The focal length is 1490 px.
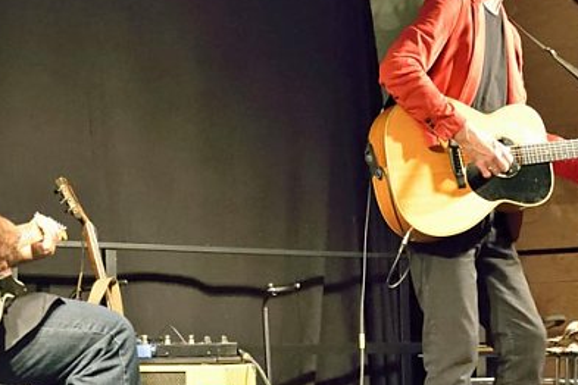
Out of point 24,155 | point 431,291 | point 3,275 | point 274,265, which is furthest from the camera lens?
point 274,265

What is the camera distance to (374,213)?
21.8ft

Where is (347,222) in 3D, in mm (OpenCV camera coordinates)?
(258, 133, 6593)

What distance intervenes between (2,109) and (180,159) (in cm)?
88

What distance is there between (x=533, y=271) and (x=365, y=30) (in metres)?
1.32

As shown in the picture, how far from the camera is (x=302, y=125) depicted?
6431 millimetres

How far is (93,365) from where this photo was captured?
3.26 m

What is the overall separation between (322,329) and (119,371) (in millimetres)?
3246

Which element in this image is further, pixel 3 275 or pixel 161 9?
pixel 161 9

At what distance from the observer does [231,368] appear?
3865 millimetres

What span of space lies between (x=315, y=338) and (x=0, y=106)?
1840mm

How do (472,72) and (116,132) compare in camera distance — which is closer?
(472,72)

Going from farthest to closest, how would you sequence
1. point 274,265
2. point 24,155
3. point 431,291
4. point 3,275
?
point 274,265 > point 24,155 > point 431,291 > point 3,275

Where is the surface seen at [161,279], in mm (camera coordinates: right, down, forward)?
(-505, 345, 5849)

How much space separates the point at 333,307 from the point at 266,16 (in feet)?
4.24

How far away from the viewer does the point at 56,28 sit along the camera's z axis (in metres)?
5.51

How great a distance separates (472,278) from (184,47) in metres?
2.34

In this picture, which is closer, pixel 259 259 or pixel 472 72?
pixel 472 72

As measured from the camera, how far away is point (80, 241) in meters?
5.47

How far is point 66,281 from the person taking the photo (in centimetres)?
549

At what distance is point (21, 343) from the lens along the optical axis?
3245 mm

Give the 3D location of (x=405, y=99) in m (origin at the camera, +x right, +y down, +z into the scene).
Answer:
(0.31, -0.25, 4.01)

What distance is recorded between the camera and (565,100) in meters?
6.69
